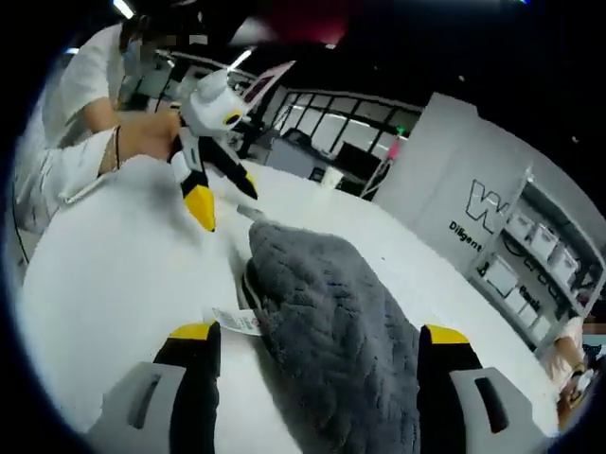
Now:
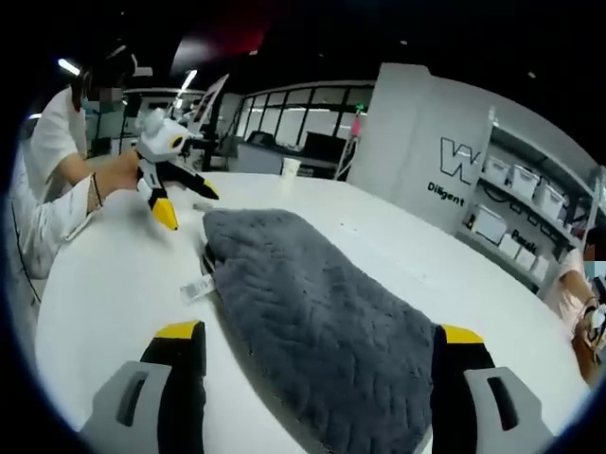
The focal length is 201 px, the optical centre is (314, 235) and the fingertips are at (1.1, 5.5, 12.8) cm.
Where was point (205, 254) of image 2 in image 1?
[246, 278]
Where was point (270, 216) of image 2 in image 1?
[328, 243]
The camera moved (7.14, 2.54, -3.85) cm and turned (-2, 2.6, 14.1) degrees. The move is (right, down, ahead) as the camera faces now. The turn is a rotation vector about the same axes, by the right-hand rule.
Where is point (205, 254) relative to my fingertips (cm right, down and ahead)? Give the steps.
Match in image 1: (246, 278)
Lens distortion: too large to triangulate
Estimated depth ≈ 22.5 cm
Right of the camera ≈ -13.7 cm
Down from the camera ≈ 2.5 cm
From the fingertips = (right, down, depth) − fingertips = (-13.7, 2.5, 22.5) − (1.1, 5.5, 12.8) = (-14.8, -3.0, 9.7) cm
Between the fingers? no
